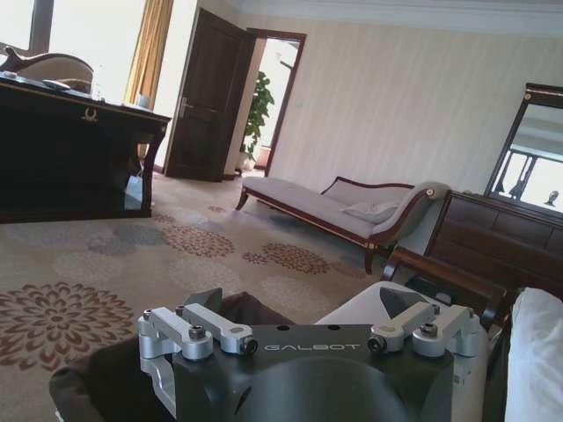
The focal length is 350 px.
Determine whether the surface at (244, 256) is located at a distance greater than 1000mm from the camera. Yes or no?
yes
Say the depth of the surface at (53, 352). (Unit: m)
1.175m
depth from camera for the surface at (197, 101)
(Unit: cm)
405.7cm
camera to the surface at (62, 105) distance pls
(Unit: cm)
195.3cm
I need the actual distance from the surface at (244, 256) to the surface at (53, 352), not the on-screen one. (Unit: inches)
56.6in
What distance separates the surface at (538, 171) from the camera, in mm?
2845mm
